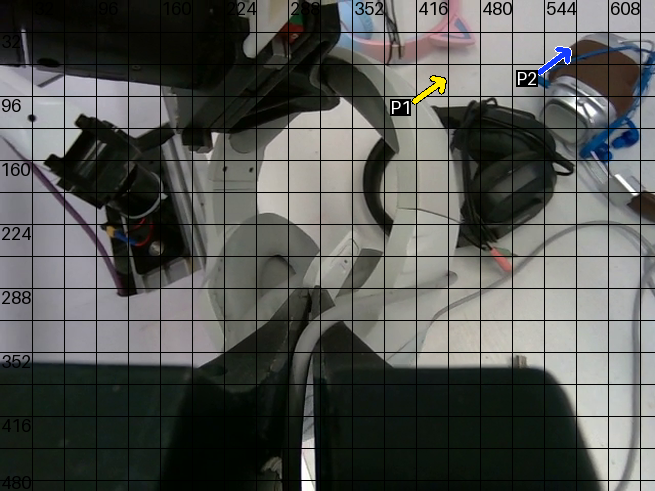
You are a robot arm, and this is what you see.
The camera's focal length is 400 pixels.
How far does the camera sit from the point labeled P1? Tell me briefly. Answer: 47.9 cm from the camera.
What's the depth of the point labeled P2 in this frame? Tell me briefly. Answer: Estimated at 38.5 cm.
